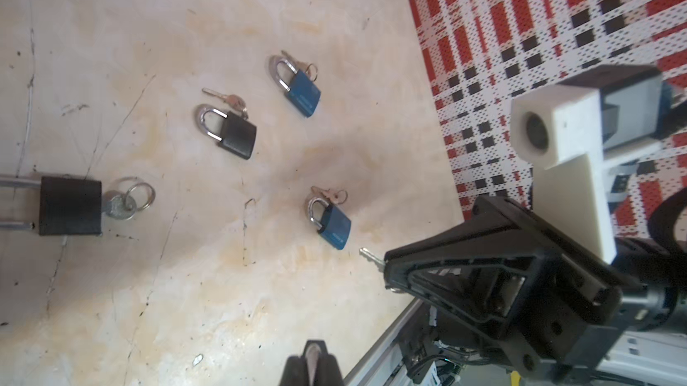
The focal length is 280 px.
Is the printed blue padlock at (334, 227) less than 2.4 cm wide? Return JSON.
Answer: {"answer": false}
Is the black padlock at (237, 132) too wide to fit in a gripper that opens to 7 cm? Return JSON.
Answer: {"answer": false}
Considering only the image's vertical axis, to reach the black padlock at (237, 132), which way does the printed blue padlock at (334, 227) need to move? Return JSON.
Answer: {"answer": "up"}
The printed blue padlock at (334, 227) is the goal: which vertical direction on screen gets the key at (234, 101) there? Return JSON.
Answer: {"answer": "down"}
